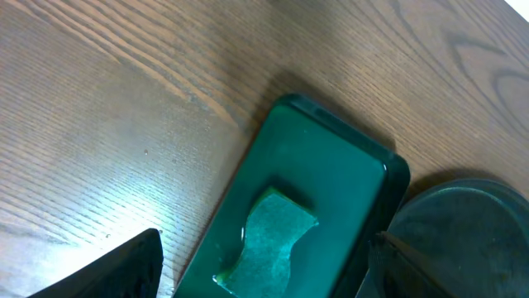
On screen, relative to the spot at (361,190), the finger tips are lower.
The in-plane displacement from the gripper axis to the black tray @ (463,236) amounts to 28.1 centimeters to the right and 20.7 centimeters down.
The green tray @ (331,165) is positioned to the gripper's right.
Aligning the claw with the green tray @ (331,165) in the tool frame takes 8.0 centimeters to the right and 9.1 centimeters down.
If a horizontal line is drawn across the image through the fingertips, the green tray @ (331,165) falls above it.
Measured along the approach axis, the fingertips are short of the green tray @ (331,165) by 21.5 centimeters.
